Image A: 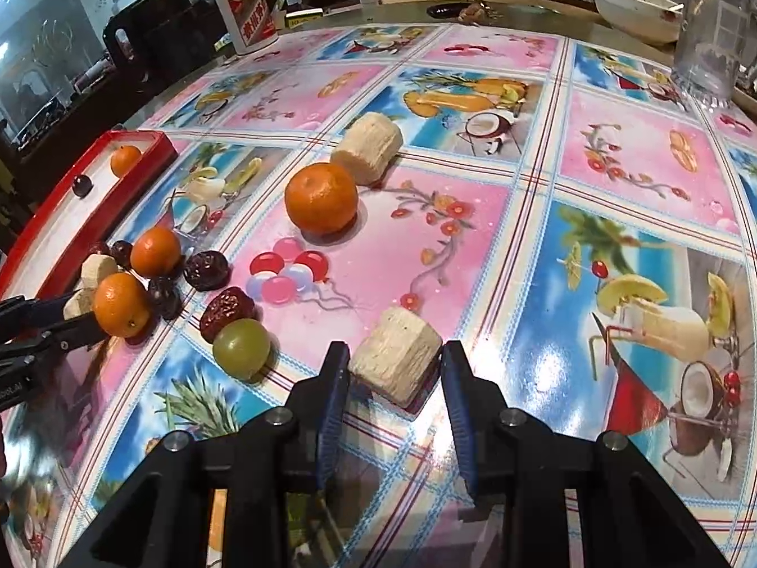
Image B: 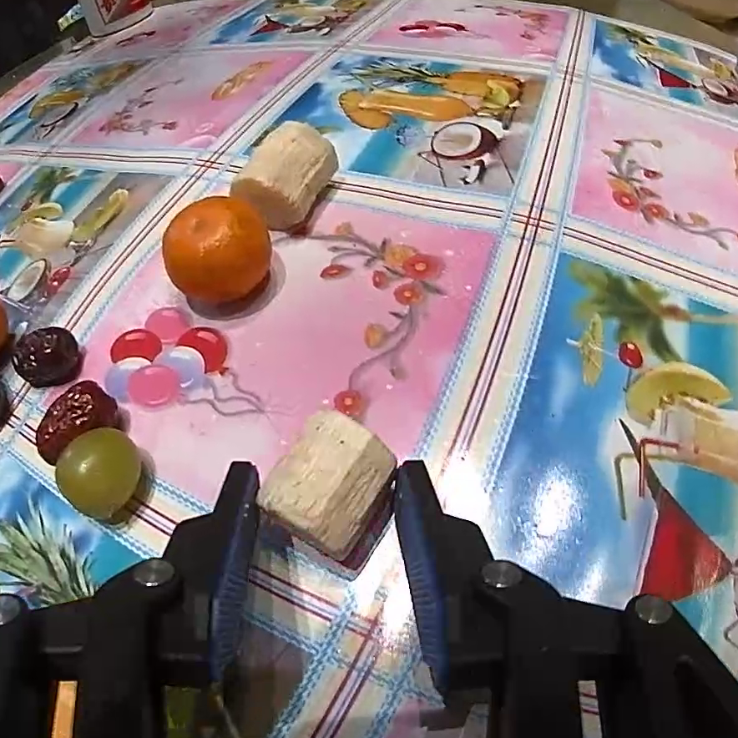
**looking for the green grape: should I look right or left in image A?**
left

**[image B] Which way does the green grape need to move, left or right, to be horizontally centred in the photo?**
right

